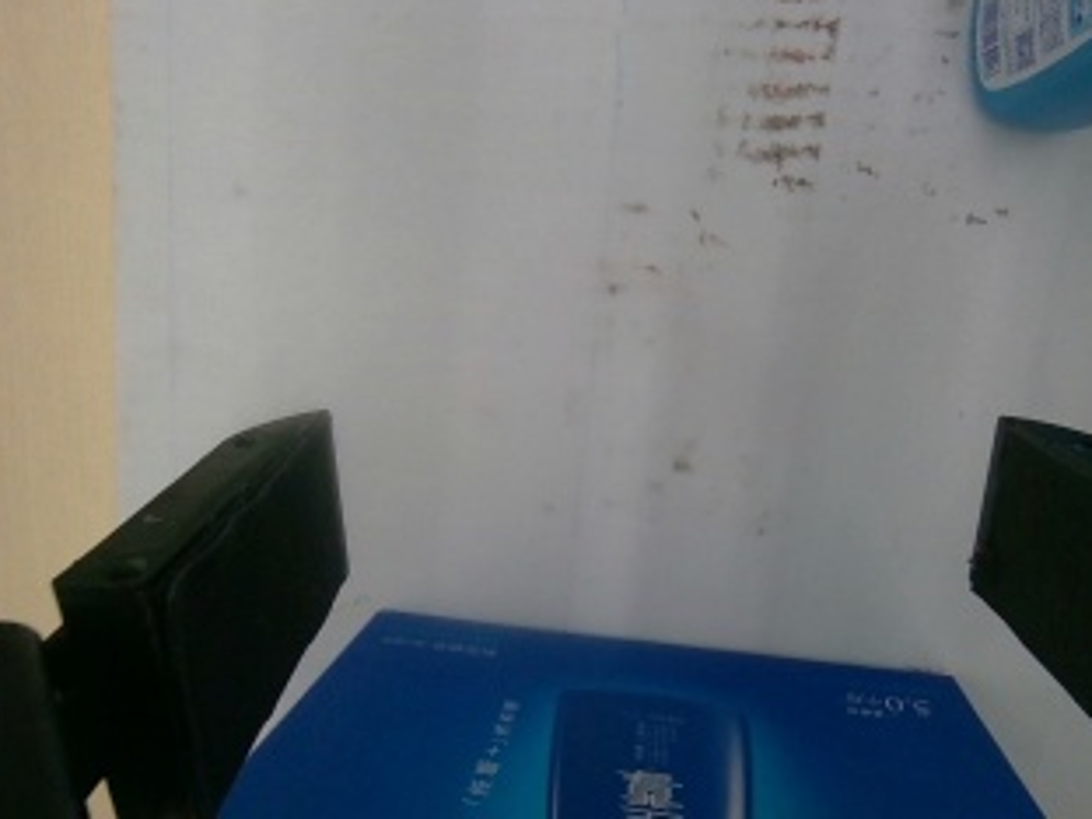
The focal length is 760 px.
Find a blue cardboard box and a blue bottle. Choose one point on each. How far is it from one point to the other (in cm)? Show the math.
Blue cardboard box: pixel (481, 722), depth ≈ 25.4 cm
Blue bottle: pixel (1090, 43), depth ≈ 19.8 cm
Offset in the image plane ≈ 26.2 cm
Depth offset = 25.4 − 19.8 = 5.6 cm
Distance = √(offset in the image plane² + depth offset²) = √(26.2² + 5.6²) = 26.8 cm
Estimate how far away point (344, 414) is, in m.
0.319
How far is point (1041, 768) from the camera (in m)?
0.316
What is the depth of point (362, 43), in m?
0.290
